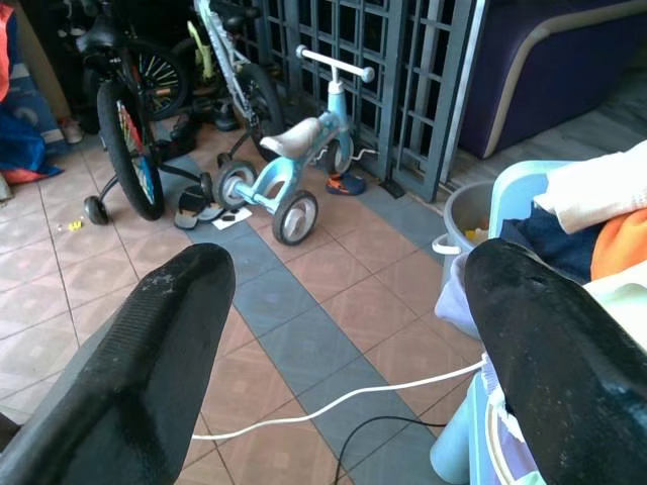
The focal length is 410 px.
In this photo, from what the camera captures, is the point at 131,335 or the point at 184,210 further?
the point at 184,210

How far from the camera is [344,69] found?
1.282m

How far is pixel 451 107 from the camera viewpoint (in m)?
1.219

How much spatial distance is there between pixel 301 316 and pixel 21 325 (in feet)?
2.507

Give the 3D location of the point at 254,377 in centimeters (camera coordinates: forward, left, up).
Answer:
(100.3, 18.1, -32.8)

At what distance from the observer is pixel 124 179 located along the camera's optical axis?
1.153 meters

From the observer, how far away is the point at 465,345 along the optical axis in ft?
3.459

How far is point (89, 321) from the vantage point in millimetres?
1122

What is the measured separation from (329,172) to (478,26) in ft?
2.191

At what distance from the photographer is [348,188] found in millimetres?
1488

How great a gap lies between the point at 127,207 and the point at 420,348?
1117mm

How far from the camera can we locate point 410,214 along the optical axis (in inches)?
55.63

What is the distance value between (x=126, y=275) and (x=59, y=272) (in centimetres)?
21.6

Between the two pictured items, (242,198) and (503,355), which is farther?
(242,198)

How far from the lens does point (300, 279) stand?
3.987ft

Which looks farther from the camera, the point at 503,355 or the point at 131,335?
the point at 503,355

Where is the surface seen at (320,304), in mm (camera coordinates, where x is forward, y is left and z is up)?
(1151, 21, -172)
